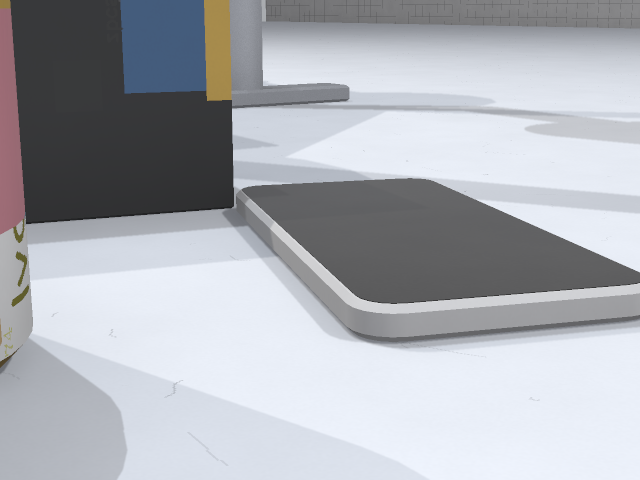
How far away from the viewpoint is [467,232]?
0.267 m

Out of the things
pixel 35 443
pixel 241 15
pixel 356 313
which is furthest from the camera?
pixel 241 15

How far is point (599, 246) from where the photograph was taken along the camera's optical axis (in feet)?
0.938

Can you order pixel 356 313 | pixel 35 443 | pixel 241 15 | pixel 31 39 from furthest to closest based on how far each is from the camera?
pixel 241 15
pixel 31 39
pixel 356 313
pixel 35 443

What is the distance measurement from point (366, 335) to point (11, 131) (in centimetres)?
8.0

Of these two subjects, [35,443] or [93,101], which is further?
[93,101]

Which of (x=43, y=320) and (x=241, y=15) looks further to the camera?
(x=241, y=15)

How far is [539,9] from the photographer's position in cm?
358.1

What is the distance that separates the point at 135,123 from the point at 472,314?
0.158 meters

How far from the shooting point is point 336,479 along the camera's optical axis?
0.145 metres

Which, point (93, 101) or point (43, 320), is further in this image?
point (93, 101)

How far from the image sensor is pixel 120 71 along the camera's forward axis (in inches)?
12.51

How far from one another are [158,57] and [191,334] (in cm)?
13.9

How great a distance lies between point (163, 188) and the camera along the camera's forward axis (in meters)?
0.331

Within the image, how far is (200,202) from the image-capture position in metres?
0.337

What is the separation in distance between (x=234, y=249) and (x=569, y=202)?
0.432 ft

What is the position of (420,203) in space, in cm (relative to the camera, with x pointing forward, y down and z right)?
(30.6, -1.1, 3.1)

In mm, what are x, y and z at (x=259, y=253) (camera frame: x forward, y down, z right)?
(279, 4, -17)

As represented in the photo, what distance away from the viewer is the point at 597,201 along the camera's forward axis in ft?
1.155

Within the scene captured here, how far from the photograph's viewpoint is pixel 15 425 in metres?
0.164

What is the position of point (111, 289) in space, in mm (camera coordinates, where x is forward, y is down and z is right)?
(244, 12, -51)

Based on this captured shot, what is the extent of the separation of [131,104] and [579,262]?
6.19 inches
